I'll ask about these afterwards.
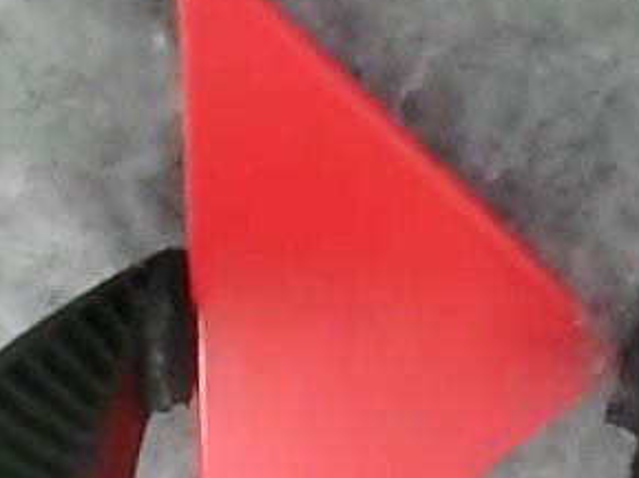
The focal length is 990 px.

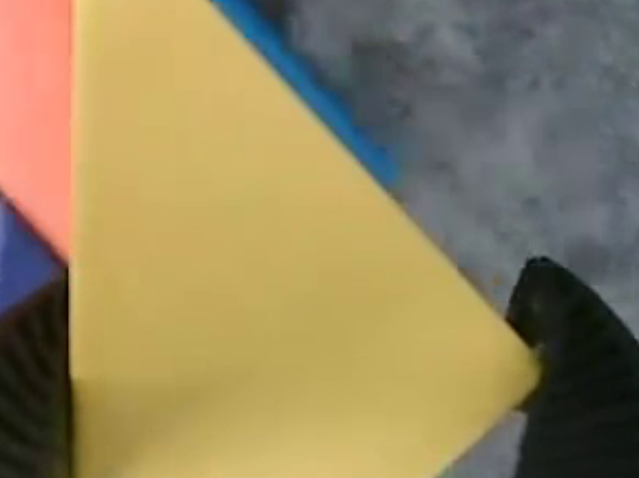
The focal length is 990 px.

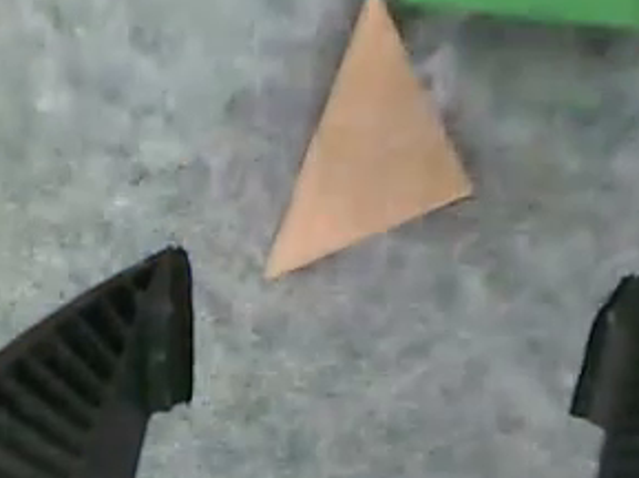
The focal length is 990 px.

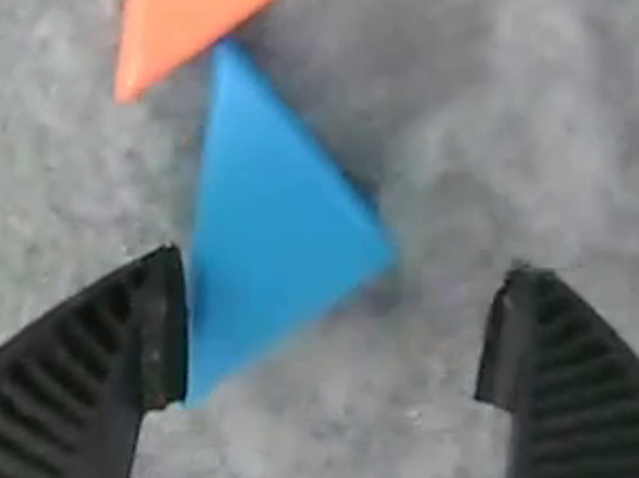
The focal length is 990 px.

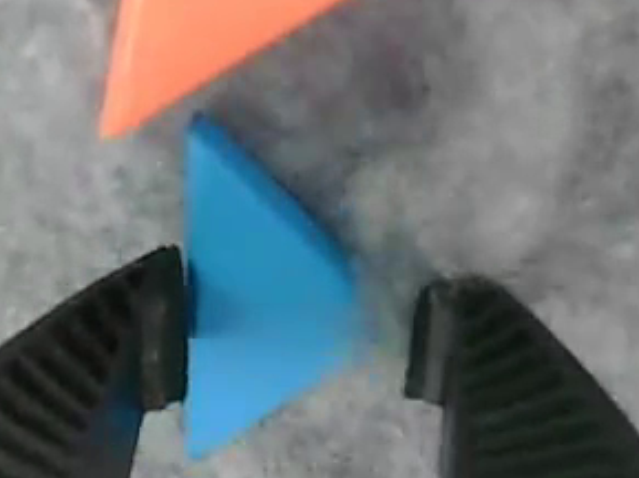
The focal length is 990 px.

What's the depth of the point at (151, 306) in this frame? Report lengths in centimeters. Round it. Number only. 11
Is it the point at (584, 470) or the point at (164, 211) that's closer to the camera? point at (584, 470)
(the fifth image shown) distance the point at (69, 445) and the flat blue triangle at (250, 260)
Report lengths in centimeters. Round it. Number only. 3
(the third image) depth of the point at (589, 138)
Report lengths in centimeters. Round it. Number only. 16
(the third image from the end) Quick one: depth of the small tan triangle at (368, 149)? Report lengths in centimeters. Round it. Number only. 15
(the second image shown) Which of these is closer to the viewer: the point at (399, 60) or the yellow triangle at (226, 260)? yellow triangle at (226, 260)
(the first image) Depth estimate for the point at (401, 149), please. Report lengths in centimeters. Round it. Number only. 10
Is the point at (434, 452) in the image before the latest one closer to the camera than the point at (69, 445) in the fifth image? Nope
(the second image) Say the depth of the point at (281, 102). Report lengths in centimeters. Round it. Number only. 10
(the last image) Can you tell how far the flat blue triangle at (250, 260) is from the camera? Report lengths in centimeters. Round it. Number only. 12
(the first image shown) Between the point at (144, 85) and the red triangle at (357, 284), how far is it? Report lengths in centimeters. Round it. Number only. 3
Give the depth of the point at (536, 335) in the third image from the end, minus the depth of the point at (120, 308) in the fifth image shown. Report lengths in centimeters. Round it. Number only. 6
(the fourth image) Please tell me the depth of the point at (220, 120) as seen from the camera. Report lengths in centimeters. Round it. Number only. 11
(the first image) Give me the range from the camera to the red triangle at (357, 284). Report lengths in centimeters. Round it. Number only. 11
